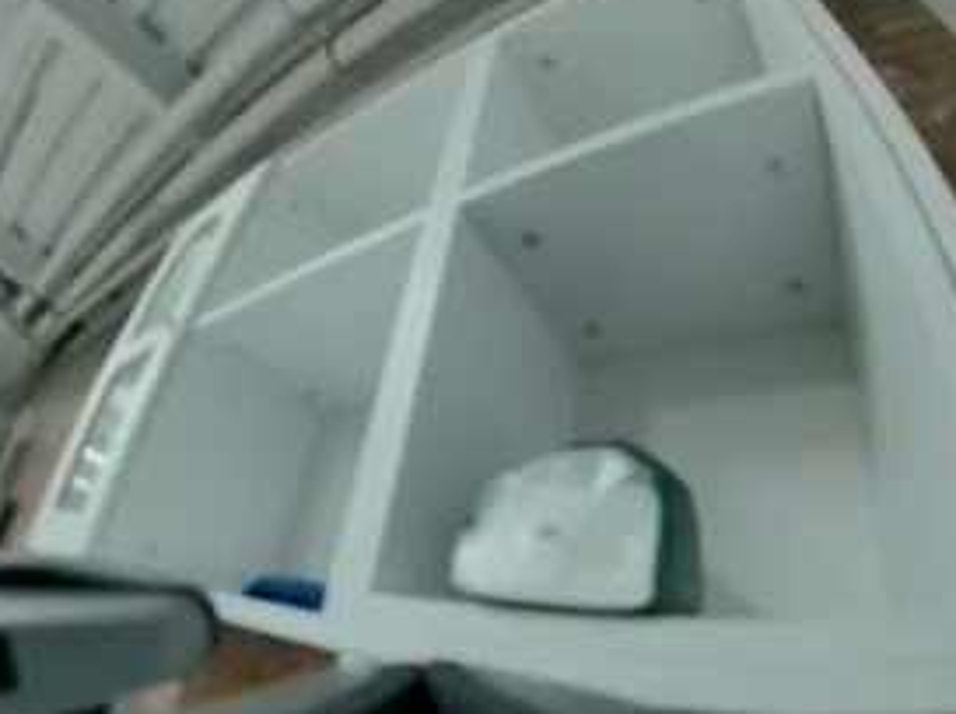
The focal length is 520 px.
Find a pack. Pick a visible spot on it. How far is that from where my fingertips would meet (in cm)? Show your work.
Where the fingertips would meet: pixel (389, 656), depth: about 10.7 cm
Pack: pixel (579, 523), depth: about 20.2 cm
Ahead = object depth - fingertip depth = 20.2 - 10.7 = 9.5 cm
Right of the fingertips: about 7.0 cm
Down from the fingertips: about -0.8 cm
Straight-line distance = sqrt(ahead^2 + right^2 + down^2) = sqrt(9.5^2 + 7.0^2 + (-0.8)^2) = 11.8 cm
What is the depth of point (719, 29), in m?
0.443
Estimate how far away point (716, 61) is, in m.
0.474
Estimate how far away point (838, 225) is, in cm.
29.3
